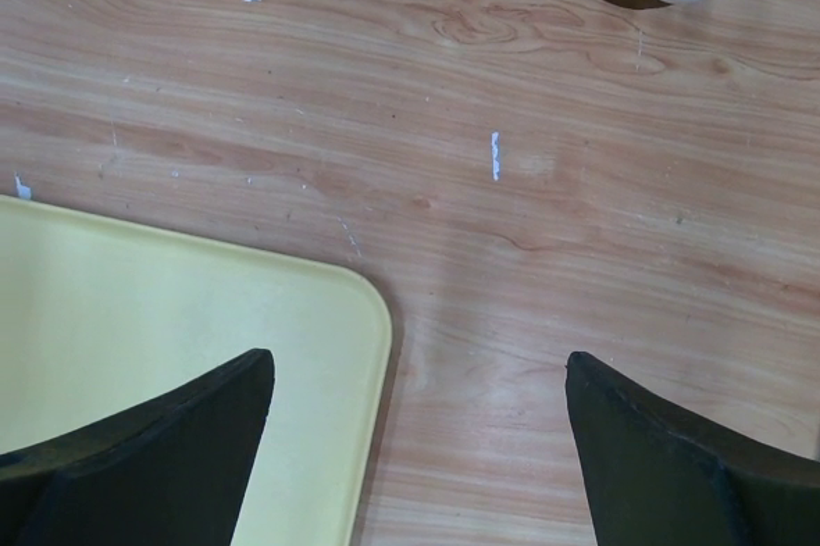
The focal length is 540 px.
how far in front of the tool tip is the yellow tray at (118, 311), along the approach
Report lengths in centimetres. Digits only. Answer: 9.5
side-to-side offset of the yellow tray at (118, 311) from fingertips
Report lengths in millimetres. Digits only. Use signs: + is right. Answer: -164
